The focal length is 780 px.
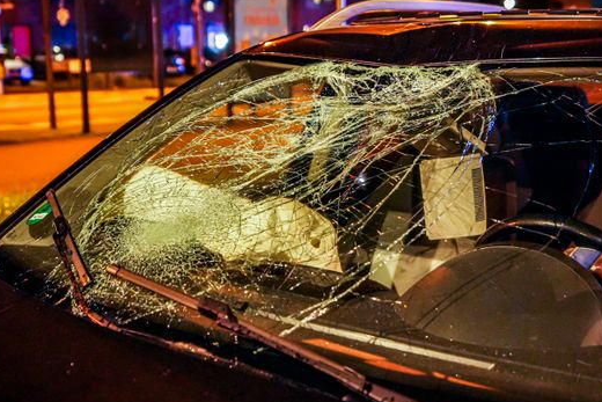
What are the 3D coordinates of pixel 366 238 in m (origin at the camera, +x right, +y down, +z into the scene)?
(0.20, 0.11, 2.41)

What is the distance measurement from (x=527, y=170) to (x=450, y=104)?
101 centimetres

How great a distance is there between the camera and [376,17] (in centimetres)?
308

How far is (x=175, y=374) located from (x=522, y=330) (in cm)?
80

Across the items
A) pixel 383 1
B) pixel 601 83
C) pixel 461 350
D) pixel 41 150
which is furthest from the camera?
pixel 41 150

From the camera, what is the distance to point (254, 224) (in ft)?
7.65

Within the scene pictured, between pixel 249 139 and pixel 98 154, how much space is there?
19.4 inches

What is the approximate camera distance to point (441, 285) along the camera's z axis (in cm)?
201

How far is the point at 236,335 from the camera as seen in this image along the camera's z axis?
1.70 metres

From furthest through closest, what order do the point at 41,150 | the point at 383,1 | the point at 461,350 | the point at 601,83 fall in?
the point at 41,150, the point at 383,1, the point at 601,83, the point at 461,350

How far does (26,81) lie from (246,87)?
31.1 metres

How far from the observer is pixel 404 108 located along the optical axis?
7.61ft

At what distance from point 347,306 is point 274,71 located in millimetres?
908

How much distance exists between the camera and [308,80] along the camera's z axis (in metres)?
2.51

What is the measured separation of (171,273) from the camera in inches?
85.3

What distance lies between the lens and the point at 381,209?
2.50 metres

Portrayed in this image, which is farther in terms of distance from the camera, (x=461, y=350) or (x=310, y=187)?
(x=310, y=187)

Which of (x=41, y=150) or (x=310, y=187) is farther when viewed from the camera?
(x=41, y=150)

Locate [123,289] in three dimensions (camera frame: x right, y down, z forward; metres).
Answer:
(-0.45, 0.22, 2.00)

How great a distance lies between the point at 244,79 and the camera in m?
2.61

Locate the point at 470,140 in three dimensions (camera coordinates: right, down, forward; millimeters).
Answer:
(528, -188, 2443)

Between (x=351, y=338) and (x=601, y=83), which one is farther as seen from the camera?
(x=601, y=83)

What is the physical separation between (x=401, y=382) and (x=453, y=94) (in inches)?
37.7
